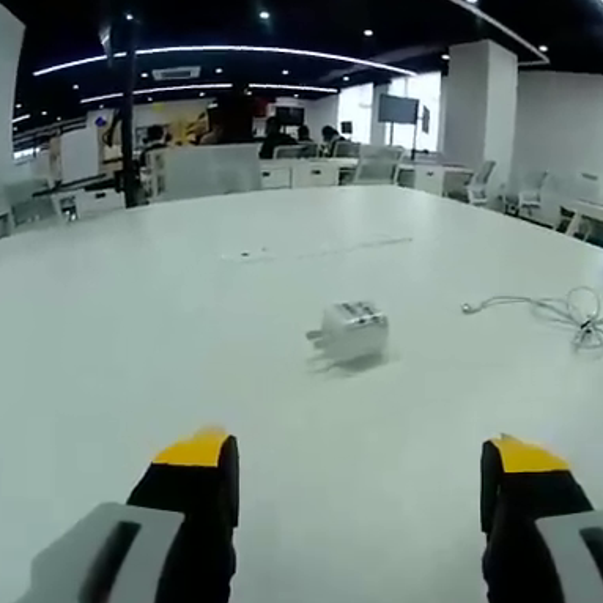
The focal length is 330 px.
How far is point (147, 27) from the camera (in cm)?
267.9
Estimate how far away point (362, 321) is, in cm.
22.8
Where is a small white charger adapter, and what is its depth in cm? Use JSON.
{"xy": [350, 331], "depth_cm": 22.2}
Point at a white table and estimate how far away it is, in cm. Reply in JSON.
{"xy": [109, 366], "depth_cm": 20.4}
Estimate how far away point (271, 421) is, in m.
0.18
